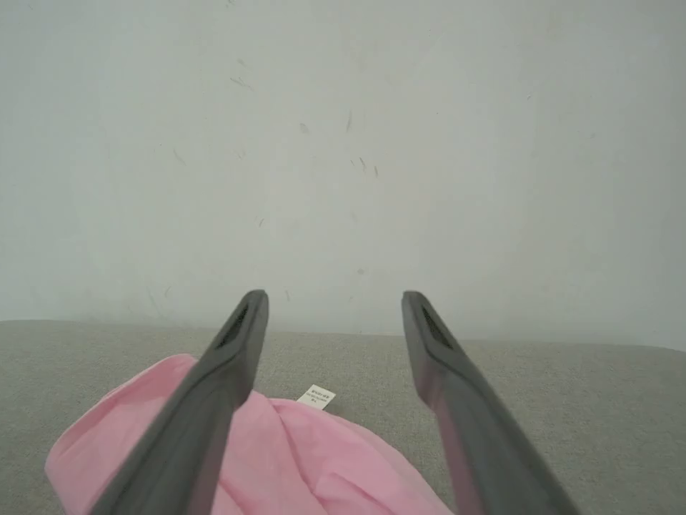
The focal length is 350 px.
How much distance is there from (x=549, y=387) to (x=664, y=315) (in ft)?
1.030

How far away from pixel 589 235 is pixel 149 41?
2.190 ft

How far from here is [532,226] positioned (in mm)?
493

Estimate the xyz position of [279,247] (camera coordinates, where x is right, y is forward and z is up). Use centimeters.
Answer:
(-10.3, 56.7, 1.6)

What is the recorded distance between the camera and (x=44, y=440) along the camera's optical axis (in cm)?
28.8

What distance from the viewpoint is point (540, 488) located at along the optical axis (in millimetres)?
54

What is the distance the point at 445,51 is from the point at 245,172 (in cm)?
31.6

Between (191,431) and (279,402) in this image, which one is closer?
(191,431)

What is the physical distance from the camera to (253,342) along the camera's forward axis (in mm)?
94

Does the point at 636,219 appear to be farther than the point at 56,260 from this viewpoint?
No

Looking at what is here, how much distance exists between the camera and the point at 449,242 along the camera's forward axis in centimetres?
52.1

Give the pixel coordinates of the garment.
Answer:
(281,458)

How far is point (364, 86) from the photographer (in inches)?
18.14

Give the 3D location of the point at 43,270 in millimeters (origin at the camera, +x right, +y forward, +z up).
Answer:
(-591, 672, -25)

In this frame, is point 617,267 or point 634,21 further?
point 617,267

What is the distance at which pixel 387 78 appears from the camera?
1.487 feet

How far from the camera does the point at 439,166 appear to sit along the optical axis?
1.585ft

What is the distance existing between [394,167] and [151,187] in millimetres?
389
